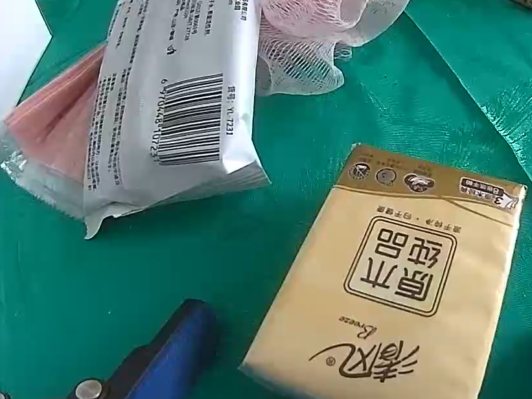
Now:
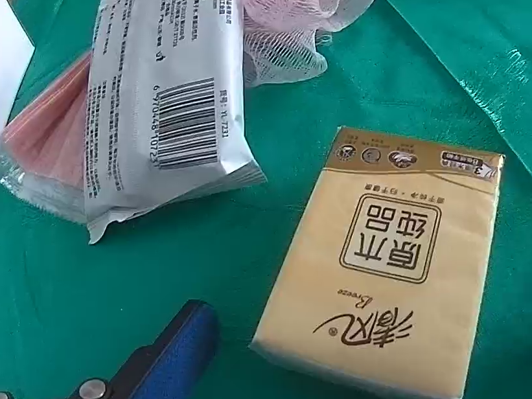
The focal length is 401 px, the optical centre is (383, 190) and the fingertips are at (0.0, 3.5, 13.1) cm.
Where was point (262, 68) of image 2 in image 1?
[277, 78]
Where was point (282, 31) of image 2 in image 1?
[300, 39]
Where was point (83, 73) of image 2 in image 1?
[96, 65]
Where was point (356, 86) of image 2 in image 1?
[374, 104]
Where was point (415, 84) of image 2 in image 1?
[436, 107]
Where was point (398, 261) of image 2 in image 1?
[407, 291]
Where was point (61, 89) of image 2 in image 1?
[72, 78]
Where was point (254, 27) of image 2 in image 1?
[272, 33]
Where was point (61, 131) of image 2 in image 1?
[67, 122]
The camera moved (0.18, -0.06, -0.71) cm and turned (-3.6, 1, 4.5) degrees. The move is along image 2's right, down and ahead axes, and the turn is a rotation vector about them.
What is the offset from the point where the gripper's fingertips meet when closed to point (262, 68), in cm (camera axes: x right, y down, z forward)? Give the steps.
In image 1: (277, 78)
Lens distortion: too large to triangulate
Depth ≈ 15.7 cm
Right of the camera ≈ -5.1 cm
Down from the camera ≈ -5.1 cm
Offset = (right, down, depth) - fingertips = (-5.1, -5.1, 15.7) - (0.0, 3.5, 13.1) = (-5.1, -8.6, 2.6) cm
Is that point where the fingertips would close? no
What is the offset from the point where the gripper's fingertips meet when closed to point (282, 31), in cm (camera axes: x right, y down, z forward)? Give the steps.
In image 1: (300, 39)
Lens distortion: too large to triangulate
Depth ≈ 15.0 cm
Right of the camera ≈ -4.1 cm
Down from the camera ≈ -6.5 cm
Offset = (right, down, depth) - fingertips = (-4.1, -6.5, 15.0) - (0.0, 3.5, 13.1) = (-4.1, -10.0, 1.9) cm
Is that point where the fingertips would close? no
